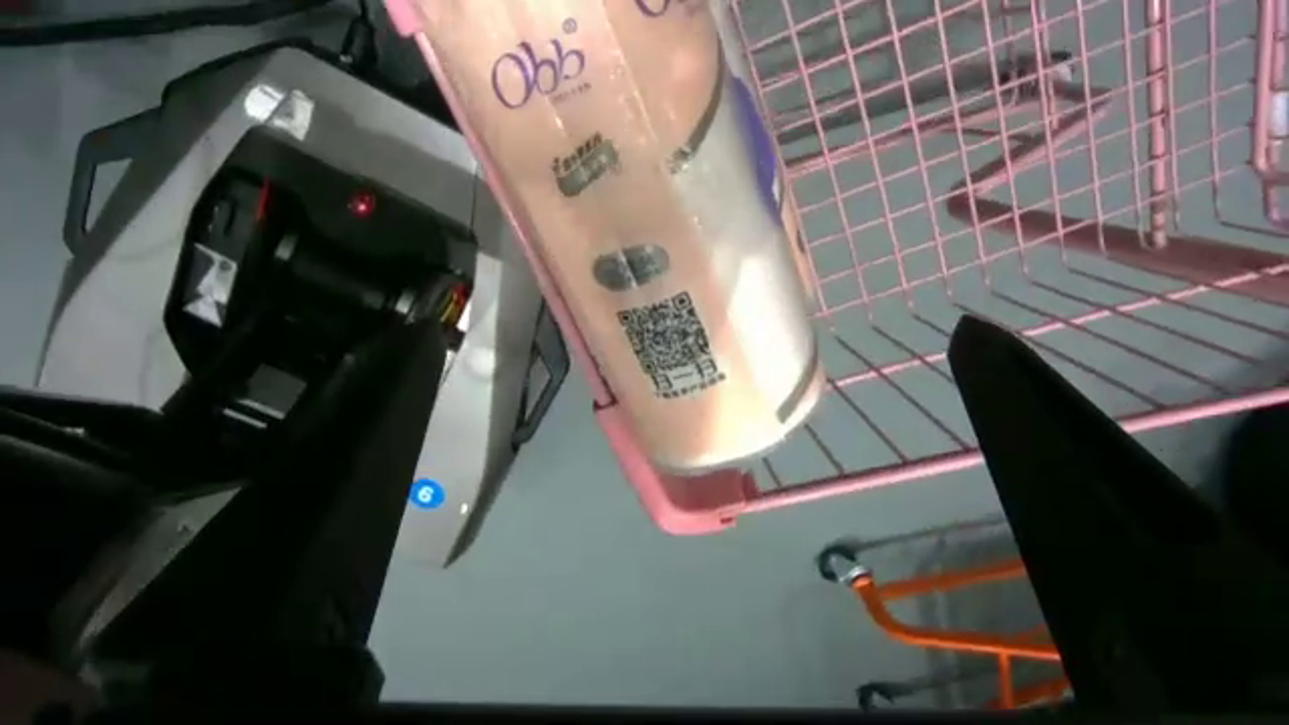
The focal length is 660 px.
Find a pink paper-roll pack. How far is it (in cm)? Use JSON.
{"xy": [601, 103], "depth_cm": 19.2}
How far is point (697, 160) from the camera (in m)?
0.207
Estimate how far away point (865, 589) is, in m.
1.101
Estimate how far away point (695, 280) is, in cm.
21.7
